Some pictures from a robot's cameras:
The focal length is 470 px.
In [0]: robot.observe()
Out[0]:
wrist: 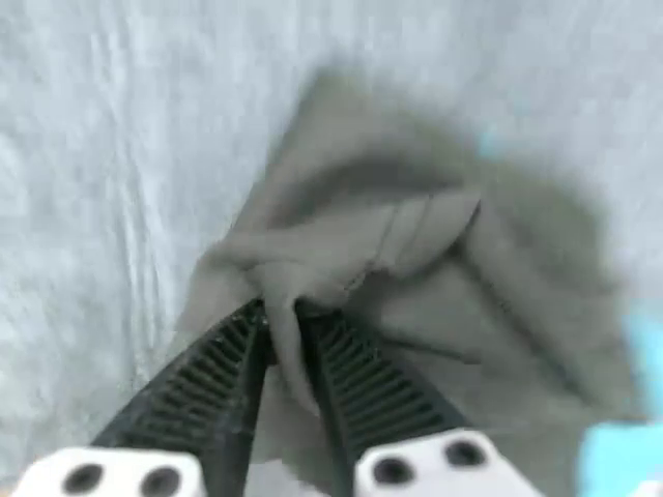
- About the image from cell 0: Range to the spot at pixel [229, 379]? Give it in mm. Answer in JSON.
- {"answer_mm": 98}
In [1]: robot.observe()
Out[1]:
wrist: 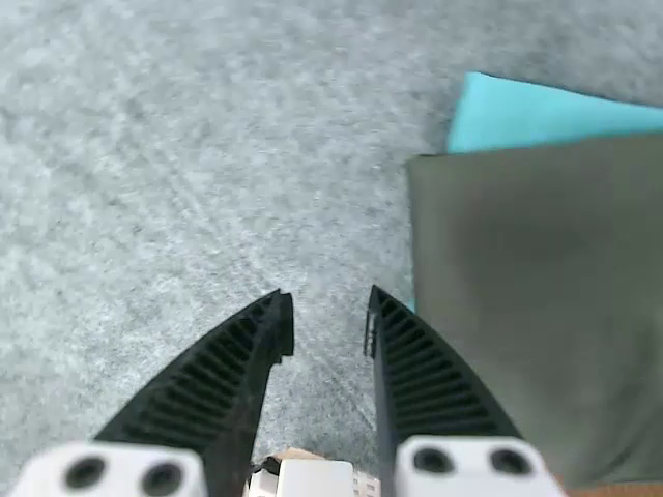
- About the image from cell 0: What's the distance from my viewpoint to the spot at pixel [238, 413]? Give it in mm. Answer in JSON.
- {"answer_mm": 92}
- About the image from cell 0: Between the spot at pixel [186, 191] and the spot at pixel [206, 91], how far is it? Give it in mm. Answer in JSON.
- {"answer_mm": 38}
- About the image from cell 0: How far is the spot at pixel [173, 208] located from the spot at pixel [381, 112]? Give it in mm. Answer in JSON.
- {"answer_mm": 86}
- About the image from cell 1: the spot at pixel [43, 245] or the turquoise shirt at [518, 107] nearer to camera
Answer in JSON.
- {"answer": "turquoise shirt at [518, 107]"}
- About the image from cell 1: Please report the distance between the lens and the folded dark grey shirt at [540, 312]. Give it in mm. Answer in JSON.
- {"answer_mm": 215}
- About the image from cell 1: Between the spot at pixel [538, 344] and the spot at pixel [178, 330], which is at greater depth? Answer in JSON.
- {"answer": "spot at pixel [178, 330]"}
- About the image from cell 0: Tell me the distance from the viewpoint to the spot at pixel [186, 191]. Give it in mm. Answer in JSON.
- {"answer_mm": 176}
